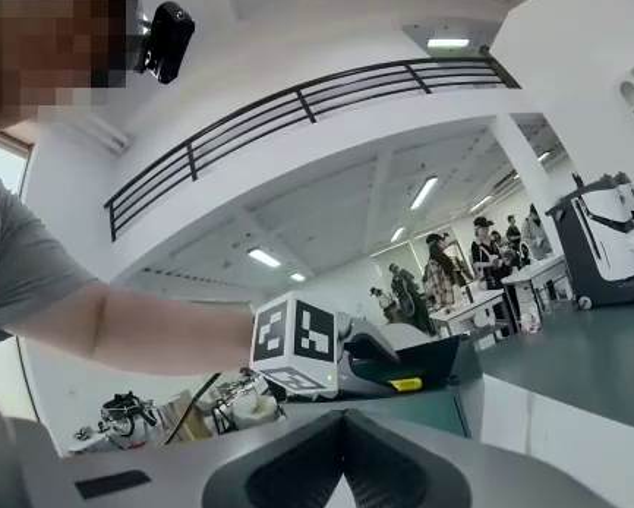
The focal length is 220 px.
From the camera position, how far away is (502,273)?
2116 mm

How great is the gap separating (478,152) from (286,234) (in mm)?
3609

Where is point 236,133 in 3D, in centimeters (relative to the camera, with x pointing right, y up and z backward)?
(-98.4, 147.6, -261.2)

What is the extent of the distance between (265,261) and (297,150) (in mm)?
2198

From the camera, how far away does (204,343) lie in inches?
8.68

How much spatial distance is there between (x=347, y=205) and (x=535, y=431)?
12.727 ft

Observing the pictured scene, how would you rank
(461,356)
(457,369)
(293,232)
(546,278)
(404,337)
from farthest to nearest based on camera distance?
(293,232) → (546,278) → (404,337) → (461,356) → (457,369)

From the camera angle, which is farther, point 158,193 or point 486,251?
point 158,193

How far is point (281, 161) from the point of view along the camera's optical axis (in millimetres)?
2202

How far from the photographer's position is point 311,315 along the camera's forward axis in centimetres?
19.7

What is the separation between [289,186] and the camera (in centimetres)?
280.4

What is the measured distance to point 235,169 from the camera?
227.1 centimetres

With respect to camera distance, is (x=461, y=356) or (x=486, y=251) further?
(x=486, y=251)

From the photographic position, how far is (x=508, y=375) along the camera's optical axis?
3.656 feet

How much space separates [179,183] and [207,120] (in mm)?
974

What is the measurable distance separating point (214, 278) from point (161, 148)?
8.895 ft

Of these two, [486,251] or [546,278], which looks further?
[486,251]

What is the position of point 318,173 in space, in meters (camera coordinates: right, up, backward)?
(0.006, 0.996, -2.755)

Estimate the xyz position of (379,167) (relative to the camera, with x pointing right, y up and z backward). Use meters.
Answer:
(0.800, 1.164, -2.853)

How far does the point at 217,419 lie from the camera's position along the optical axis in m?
2.52

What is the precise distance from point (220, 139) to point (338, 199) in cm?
185.5

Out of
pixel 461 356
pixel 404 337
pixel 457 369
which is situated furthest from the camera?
pixel 404 337

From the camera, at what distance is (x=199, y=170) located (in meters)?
2.58
